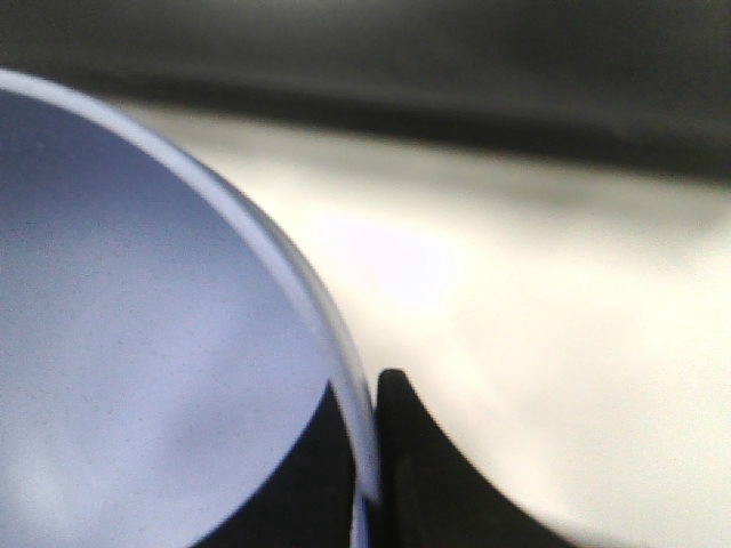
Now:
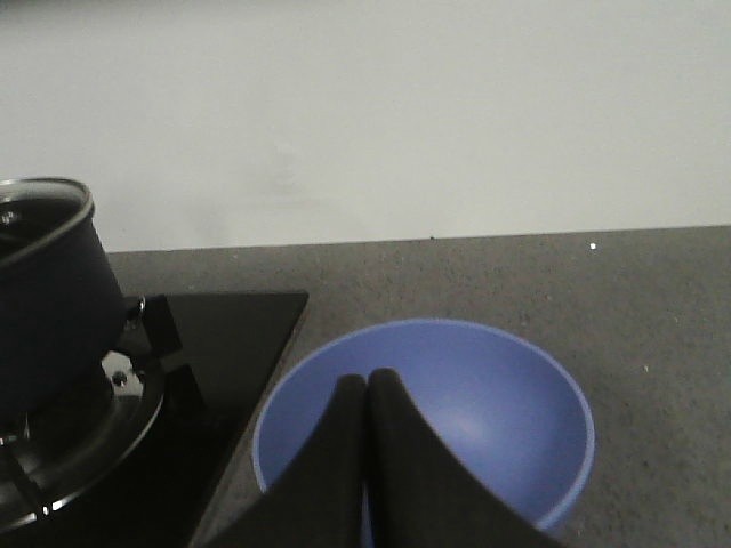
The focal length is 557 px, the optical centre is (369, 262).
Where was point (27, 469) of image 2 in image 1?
out of view
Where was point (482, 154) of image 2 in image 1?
out of view
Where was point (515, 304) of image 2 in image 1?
out of view
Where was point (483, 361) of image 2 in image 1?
out of view
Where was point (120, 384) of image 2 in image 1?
out of view
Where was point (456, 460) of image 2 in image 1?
on the gripper
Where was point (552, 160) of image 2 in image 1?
out of view
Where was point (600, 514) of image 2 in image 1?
out of view
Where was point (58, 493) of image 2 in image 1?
out of view
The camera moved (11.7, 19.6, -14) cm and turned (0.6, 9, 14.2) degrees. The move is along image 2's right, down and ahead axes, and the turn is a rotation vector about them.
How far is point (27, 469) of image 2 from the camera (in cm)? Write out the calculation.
Same point in image 1: out of view, so can't triangulate
Estimated depth ≈ 32.1 cm
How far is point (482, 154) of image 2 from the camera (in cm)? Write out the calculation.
Same point in image 1: out of view, so can't triangulate
Estimated depth ≈ 52.9 cm
